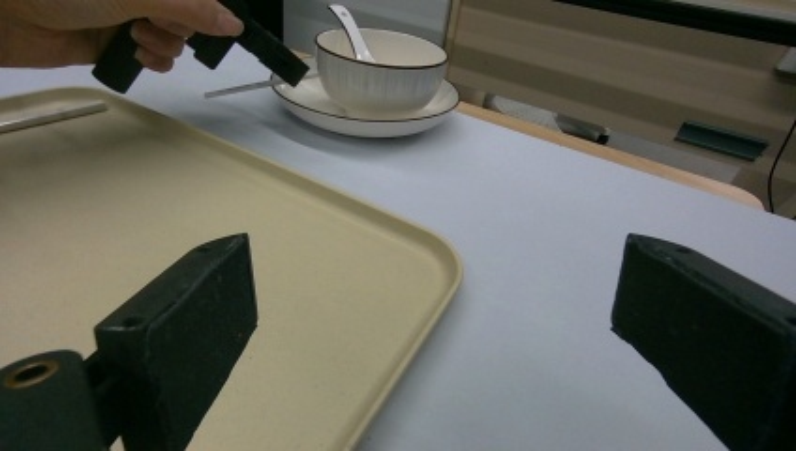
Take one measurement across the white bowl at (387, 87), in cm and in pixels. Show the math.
Physical span ≈ 10.0 cm
Edges: (320, 72), (443, 72)
Apparent span = 443 − 320 = 123 px
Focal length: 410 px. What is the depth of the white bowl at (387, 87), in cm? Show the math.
Depth = focal length × physical span ÷ apparent span = 410 × 10.0 ÷ 123 = 33.3 cm
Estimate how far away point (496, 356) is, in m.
0.195
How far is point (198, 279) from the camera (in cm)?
7.2
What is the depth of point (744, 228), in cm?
31.7
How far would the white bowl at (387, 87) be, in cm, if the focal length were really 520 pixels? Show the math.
Depth = focal length × physical span ÷ apparent span = 520 × 10.0 ÷ 123 = 42.3 cm
